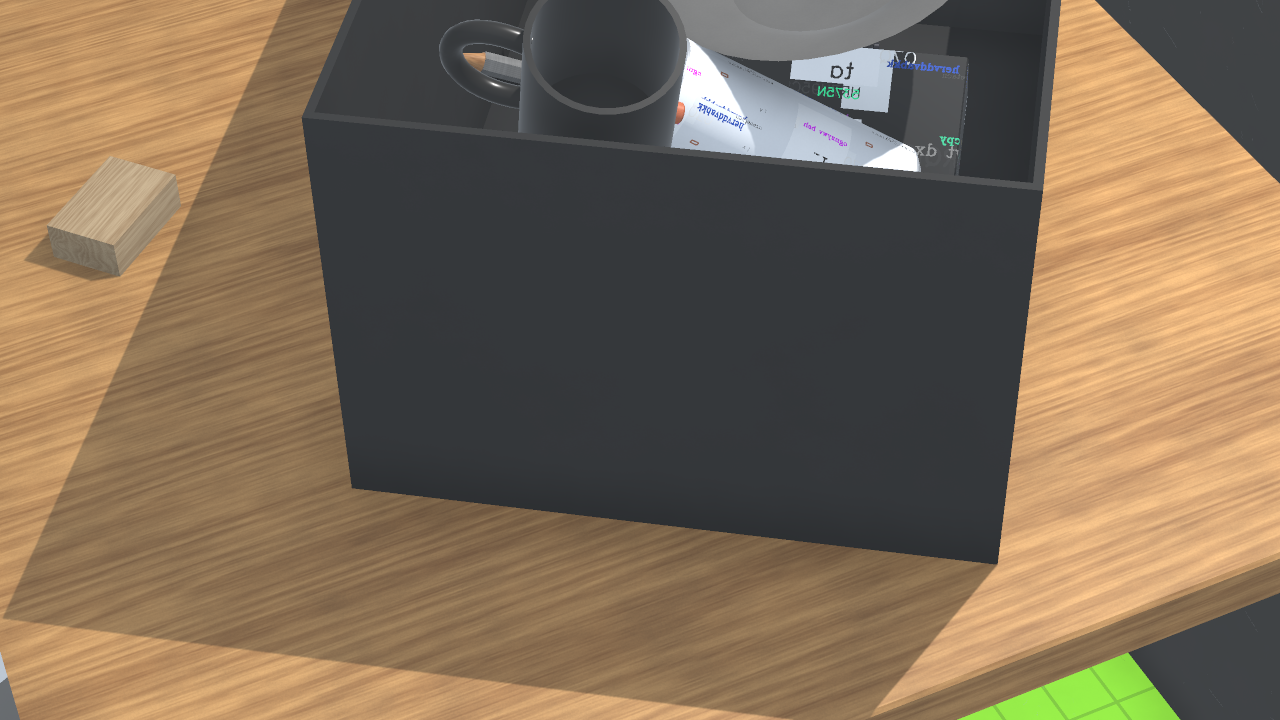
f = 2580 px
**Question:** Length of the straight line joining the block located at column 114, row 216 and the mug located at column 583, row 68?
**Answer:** The distance is about 30.5 centimeters.

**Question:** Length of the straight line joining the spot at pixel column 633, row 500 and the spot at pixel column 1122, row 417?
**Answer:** The distance is about 24.2 centimeters.

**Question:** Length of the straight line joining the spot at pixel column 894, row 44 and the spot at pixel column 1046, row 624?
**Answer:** The distance is about 42.1 centimeters.

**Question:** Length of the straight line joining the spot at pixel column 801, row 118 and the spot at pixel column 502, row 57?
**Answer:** The distance is about 14.7 centimeters.

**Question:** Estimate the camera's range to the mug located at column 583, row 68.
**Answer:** Estimated at 113.4 centimeters.

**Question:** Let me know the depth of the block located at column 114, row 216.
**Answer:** I'd say 131.1 centimeters.

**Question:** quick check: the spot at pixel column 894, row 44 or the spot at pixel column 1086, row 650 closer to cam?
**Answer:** That would be the spot at pixel column 1086, row 650.

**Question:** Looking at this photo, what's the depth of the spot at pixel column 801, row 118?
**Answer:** About 119.0 centimeters.

